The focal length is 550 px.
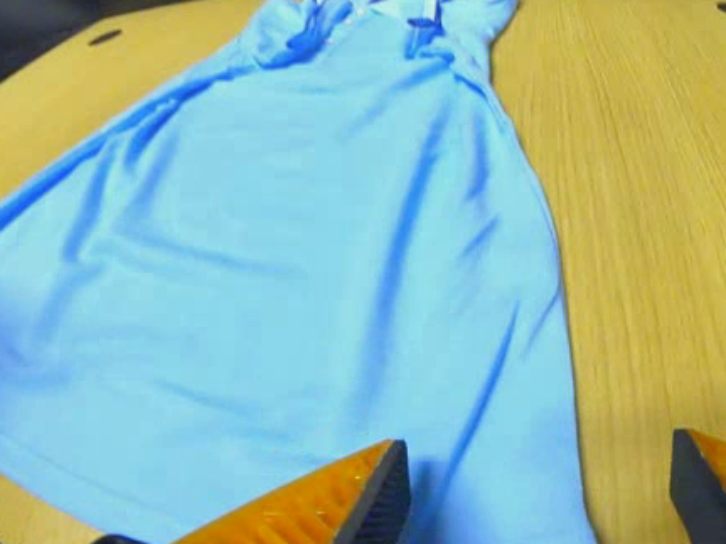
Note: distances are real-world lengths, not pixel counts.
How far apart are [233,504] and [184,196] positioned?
200mm

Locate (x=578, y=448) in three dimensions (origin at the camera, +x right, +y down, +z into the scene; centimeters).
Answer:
(6.9, 7.1, 16.4)

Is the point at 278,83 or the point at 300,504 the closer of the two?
the point at 300,504

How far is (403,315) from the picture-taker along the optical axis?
22.0 centimetres

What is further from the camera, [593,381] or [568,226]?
[568,226]

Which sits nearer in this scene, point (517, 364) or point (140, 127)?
point (517, 364)

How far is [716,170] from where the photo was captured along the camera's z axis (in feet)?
0.794

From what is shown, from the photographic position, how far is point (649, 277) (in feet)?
0.674

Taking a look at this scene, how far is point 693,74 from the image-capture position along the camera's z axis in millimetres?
319

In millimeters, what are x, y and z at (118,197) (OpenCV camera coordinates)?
(-160, -46, 315)

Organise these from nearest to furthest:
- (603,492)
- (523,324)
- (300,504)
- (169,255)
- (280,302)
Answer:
(300,504) → (603,492) → (523,324) → (280,302) → (169,255)

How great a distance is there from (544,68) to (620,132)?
0.358ft

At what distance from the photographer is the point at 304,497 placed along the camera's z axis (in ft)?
0.405

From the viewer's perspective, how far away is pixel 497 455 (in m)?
0.170

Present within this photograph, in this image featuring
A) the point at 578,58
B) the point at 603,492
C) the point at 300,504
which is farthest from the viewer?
the point at 578,58

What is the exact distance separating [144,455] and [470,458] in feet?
0.422

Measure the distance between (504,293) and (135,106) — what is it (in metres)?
0.339

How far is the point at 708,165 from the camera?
0.247m

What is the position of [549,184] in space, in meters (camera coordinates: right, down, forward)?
(0.094, -0.051, 0.258)

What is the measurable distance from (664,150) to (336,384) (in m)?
0.228

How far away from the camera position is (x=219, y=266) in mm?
258

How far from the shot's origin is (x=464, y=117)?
0.309 metres

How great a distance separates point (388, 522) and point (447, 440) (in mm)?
56
